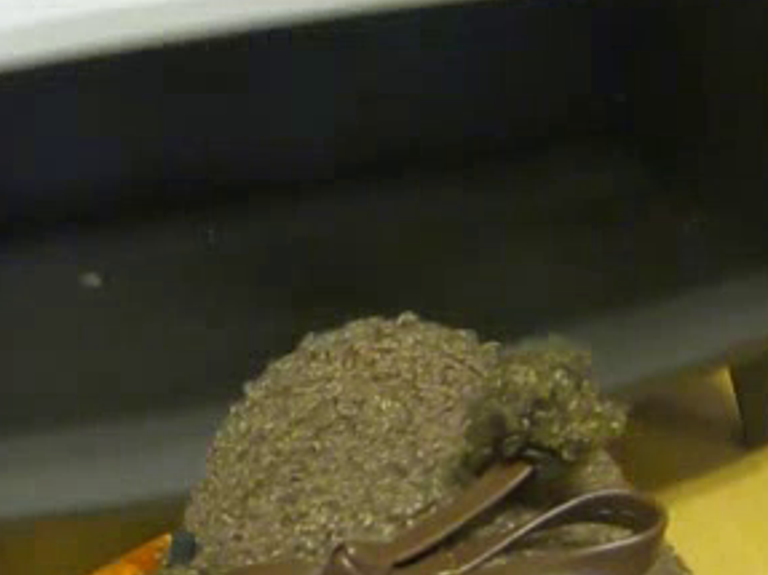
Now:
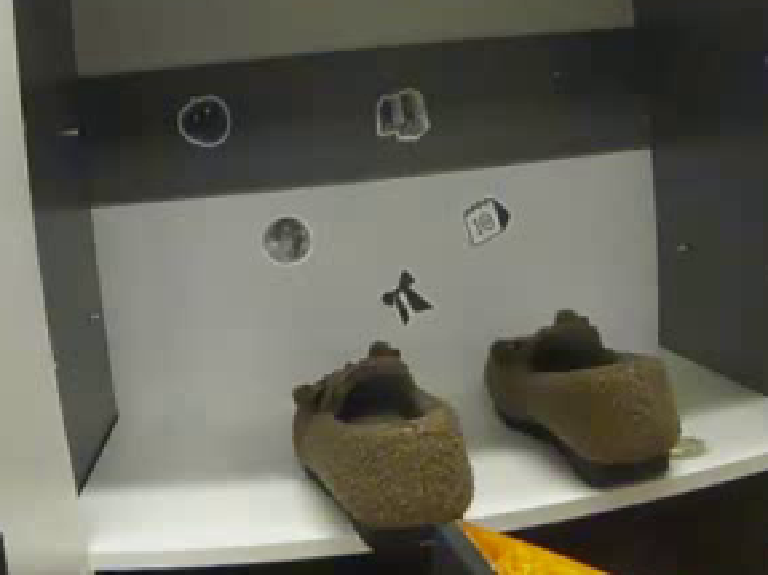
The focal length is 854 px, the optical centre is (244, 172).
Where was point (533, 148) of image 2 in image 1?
out of view
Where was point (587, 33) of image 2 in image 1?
out of view
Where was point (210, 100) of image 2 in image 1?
out of view
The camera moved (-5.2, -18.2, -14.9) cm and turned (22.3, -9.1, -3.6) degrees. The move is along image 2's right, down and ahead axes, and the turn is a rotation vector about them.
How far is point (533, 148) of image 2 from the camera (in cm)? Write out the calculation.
In image 1: out of view, so can't triangulate
Estimated depth ≈ 69.4 cm
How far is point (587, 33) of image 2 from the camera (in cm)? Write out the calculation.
In image 1: out of view, so can't triangulate
Estimated depth ≈ 69.1 cm
